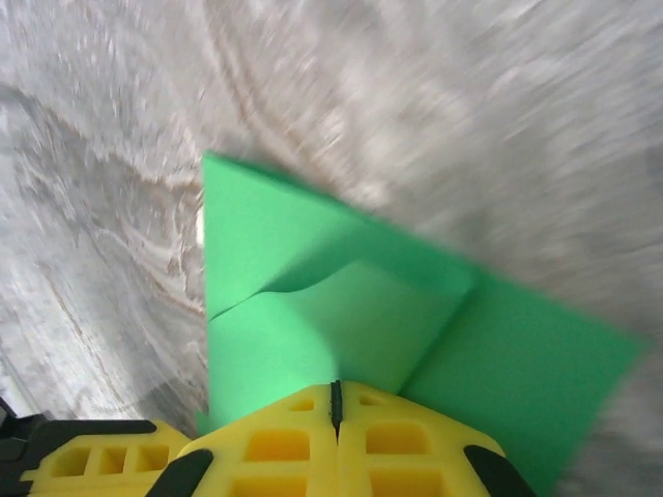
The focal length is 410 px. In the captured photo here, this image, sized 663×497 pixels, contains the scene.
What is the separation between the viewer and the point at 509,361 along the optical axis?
0.066m

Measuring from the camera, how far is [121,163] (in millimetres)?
146

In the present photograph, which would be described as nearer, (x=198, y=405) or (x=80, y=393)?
(x=198, y=405)

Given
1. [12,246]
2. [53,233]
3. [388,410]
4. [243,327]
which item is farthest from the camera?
[12,246]

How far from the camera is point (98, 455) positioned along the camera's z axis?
0.447 ft

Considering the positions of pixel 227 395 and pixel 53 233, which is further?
pixel 53 233

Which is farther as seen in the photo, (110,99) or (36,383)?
(36,383)

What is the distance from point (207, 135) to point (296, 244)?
1.61 inches

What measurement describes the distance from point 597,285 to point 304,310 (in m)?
0.060

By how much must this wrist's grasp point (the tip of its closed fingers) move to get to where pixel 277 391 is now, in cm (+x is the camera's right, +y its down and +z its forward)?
(-1.7, 0.4, 1.9)

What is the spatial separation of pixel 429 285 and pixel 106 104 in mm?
133

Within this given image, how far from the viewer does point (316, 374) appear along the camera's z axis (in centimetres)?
9.9

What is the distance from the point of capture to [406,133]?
68mm

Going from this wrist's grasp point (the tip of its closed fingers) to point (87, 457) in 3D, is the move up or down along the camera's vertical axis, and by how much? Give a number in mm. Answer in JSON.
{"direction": "down", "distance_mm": 37}

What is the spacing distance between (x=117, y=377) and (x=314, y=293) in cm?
17.8

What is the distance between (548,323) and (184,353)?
12.9cm

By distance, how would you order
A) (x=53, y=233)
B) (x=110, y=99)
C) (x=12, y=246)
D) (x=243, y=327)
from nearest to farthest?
(x=243, y=327) → (x=110, y=99) → (x=53, y=233) → (x=12, y=246)

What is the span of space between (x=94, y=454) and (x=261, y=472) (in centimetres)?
11.2

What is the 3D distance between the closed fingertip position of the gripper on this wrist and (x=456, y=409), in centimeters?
2.9

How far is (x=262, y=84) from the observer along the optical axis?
0.088m

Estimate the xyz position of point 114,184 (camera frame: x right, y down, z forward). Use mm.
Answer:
(-85, -25, 156)

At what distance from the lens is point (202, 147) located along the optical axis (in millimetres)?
109

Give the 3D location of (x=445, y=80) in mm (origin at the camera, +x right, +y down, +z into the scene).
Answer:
(17, -26, 62)

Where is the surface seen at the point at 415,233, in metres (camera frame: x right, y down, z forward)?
(0.015, -0.003, 0.072)

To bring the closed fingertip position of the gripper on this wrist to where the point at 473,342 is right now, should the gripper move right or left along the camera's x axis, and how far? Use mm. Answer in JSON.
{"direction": "right", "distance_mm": 23}

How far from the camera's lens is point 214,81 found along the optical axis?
0.099 metres

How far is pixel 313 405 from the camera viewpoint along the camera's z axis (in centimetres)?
8.0
